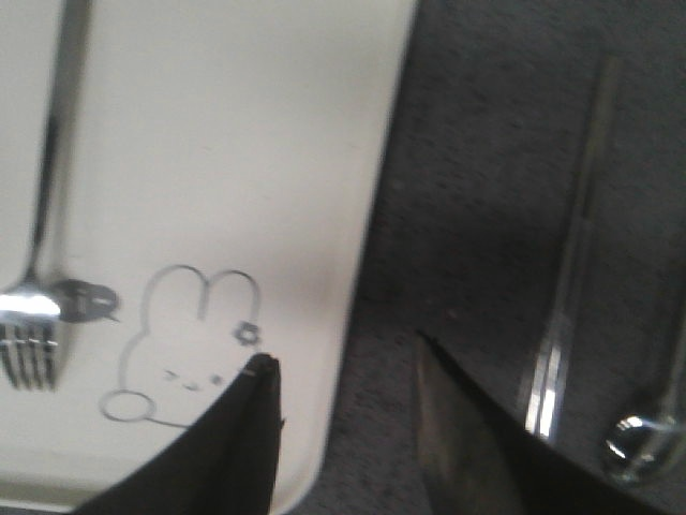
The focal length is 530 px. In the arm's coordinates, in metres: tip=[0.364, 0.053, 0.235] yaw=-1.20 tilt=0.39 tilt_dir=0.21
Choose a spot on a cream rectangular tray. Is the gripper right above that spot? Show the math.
Cream rectangular tray: pixel (232, 120)
Spot straight below the gripper: (334, 325)
Error right in the picture ≈ -0.041 m
Error up in the picture ≈ 0.088 m
Picture right, in the arm's axes = (cos(yaw), sin(yaw)) = (cos(-1.20), sin(-1.20)) = (0.362, -0.932)
Picture up, in the arm's axes = (-sin(yaw), cos(yaw)) = (0.932, 0.362)
Move = error right × picture right + error up × picture up = -0.041 × (0.362, -0.932) + 0.088 × (0.932, 0.362) = (0.067, 0.070) m
Target = tip + move = (0.364, 0.053) + (0.067, 0.070) = (0.431, 0.123) m
Distance to move = √(0.067² + 0.070²) = 0.097 m
Lined up (within 0.02 m)? 0.097 ≥ 0.02, so no
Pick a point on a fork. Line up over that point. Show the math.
Fork: pixel (29, 310)
Spot straight below the gripper: (334, 325)
Error right in the picture ≈ -0.126 m
Error up in the picture ≈ 0.009 m
Picture right, in the arm's axes = (cos(yaw), sin(yaw)) = (cos(-1.20), sin(-1.20)) = (0.362, -0.932)
Picture up, in the arm's axes = (-sin(yaw), cos(yaw)) = (0.932, 0.362)
Move = error right × picture right + error up × picture up = -0.126 × (0.362, -0.932) + 0.009 × (0.932, 0.362) = (-0.037, 0.121) m
Target = tip + move = (0.364, 0.053) + (-0.037, 0.121) = (0.327, 0.174) m
Distance to move = √((-0.037)² + 0.121²) = 0.127 m
Lined up already (within 0.02 m)? 0.127 ≥ 0.02, so no
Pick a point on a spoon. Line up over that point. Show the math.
Spoon: pixel (644, 444)
Spot straight below the gripper: (334, 325)
Error right in the picture ≈ 0.143 m
Error up in the picture ≈ -0.061 m
Picture right, in the arm's axes = (cos(yaw), sin(yaw)) = (cos(-1.20), sin(-1.20)) = (0.362, -0.932)
Picture up, in the arm's axes = (-sin(yaw), cos(yaw)) = (0.932, 0.362)
Move = error right × picture right + error up × picture up = 0.143 × (0.362, -0.932) + (-0.061) × (0.932, 0.362) = (-0.005, -0.155) m
Target = tip + move = (0.364, 0.053) + (-0.005, -0.155) = (0.359, -0.102) m
Distance to move = √((-0.005)² + (-0.155)²) = 0.155 m
Lined up already (within 0.02 m)? 0.155 ≥ 0.02, so no
